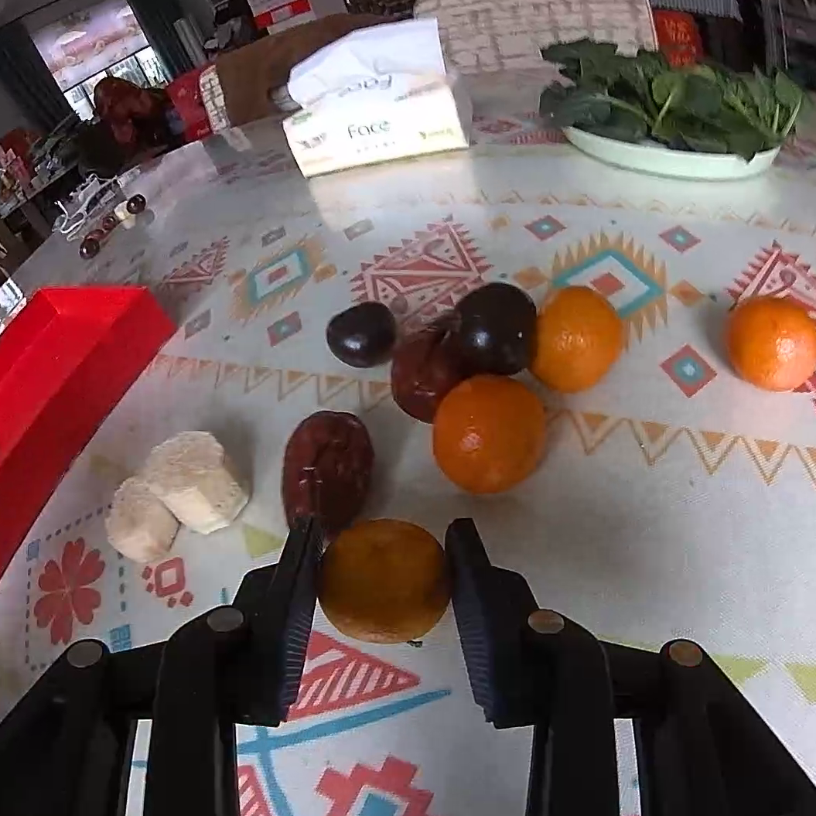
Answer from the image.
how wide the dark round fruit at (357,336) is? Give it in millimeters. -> 27 mm.
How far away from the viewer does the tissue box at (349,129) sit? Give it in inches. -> 12.3 in.
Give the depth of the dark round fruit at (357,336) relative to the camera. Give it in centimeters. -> 17.9 cm.
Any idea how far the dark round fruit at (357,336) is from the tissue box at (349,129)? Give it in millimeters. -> 226 mm.
